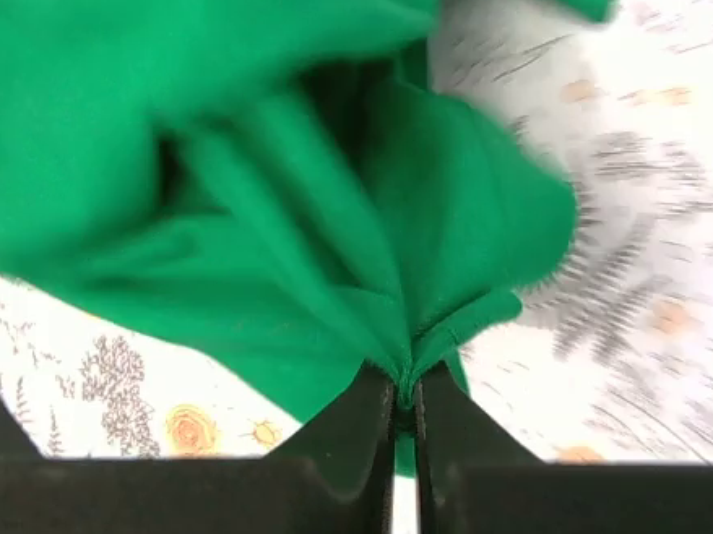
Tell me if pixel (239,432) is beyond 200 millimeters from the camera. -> Yes.
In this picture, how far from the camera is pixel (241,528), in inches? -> Around 1.3 inches.
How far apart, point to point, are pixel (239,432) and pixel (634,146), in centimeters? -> Around 26.2 centimeters.
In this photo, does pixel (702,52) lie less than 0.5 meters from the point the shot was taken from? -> Yes.
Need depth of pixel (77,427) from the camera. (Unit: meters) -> Around 0.430 meters.
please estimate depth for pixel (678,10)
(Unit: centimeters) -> Around 25.5 centimeters.
